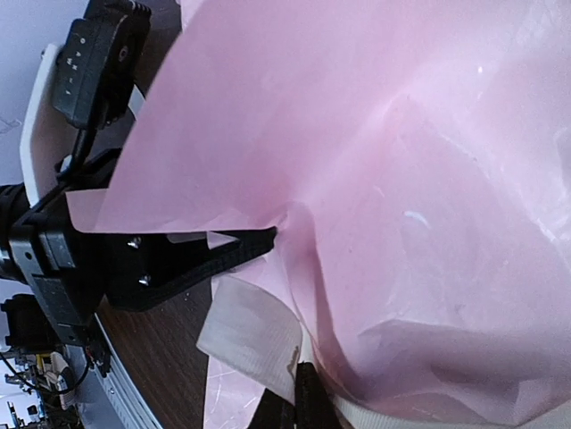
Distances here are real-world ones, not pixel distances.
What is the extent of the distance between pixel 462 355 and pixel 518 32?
0.14m

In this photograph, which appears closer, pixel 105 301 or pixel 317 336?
pixel 317 336

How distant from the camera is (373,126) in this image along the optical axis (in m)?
0.13

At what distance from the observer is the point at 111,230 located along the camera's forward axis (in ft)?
0.34

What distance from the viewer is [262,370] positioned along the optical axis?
0.244ft

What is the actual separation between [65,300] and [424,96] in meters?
0.18

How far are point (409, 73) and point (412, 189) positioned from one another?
53mm

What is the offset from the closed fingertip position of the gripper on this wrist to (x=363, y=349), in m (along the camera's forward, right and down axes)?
(0.036, 0.032, 0.009)

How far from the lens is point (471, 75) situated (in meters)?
0.11

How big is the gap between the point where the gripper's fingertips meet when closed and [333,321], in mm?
49

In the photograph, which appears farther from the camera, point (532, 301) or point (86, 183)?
point (86, 183)

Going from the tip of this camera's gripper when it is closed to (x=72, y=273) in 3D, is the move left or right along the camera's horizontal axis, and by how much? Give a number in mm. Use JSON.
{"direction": "left", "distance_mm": 89}

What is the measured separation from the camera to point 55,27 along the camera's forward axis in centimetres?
6.9

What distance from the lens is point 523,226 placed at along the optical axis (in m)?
0.10

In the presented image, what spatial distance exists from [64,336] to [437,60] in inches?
8.26

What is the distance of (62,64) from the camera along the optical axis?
0.254 feet

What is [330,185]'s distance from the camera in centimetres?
14.3

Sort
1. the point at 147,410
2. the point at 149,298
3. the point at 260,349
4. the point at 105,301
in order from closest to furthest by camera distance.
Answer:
the point at 260,349
the point at 149,298
the point at 147,410
the point at 105,301

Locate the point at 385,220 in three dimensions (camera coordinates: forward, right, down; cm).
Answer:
(13.1, 4.3, 0.3)

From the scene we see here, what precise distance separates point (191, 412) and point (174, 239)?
0.629ft

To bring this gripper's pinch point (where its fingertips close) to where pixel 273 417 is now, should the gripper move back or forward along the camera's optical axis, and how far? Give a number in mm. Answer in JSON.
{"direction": "back", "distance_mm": 31}

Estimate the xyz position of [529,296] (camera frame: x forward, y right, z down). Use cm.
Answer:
(9.1, 9.6, 3.3)

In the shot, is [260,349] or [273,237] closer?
[260,349]

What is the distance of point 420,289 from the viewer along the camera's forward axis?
0.391 feet

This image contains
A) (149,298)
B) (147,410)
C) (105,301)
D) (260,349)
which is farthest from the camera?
(105,301)

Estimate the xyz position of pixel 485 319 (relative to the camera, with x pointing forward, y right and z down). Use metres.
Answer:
(0.101, 0.080, 0.044)

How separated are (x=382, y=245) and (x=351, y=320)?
0.123 ft
